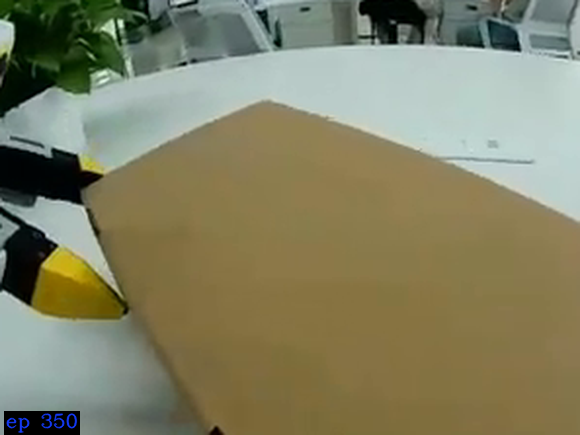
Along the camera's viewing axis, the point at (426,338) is 10.4 centimetres out.
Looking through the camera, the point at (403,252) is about 13.5 centimetres away.
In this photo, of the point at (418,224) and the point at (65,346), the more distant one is the point at (65,346).
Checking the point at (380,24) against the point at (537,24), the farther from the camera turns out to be the point at (380,24).
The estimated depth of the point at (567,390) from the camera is 7.9 centimetres.
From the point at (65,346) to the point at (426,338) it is 27.4 centimetres.
